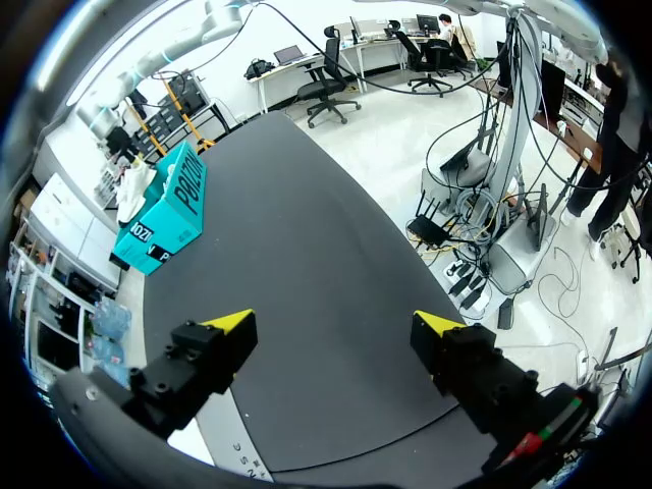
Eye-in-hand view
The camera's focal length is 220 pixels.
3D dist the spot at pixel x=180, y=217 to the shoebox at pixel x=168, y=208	4 centimeters
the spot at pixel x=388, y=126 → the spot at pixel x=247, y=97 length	219 centimeters
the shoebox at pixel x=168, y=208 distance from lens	41 centimeters
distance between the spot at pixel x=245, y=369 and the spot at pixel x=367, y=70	414 centimeters
